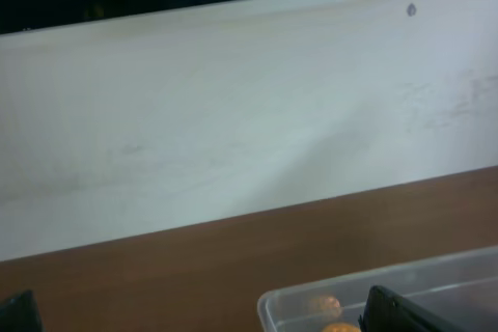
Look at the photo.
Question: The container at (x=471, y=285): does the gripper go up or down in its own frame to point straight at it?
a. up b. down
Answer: b

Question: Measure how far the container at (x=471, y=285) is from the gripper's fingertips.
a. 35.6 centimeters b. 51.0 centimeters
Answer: a

